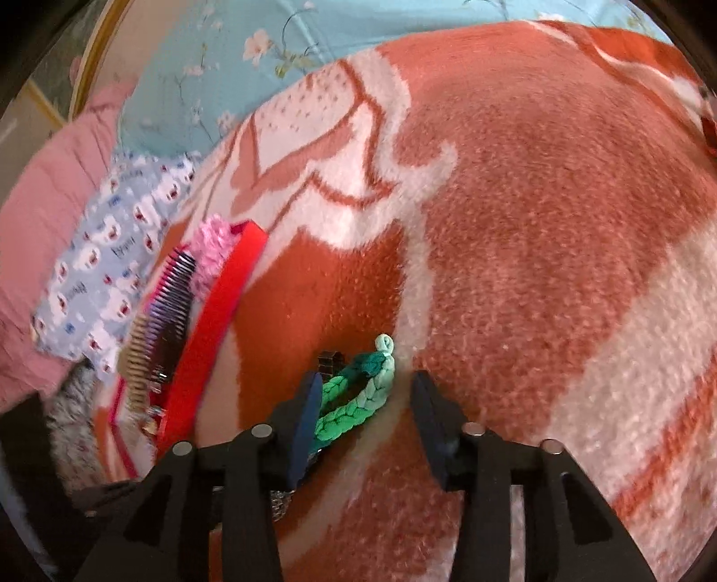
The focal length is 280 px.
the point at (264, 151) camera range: 35.2 centimeters
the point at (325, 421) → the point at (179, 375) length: 13.7 centimeters
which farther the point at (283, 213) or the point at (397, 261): the point at (283, 213)
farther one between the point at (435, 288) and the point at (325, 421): the point at (435, 288)
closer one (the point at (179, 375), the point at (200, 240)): the point at (179, 375)
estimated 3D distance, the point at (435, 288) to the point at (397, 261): 4.1 centimeters
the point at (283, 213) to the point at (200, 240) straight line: 9.3 centimeters
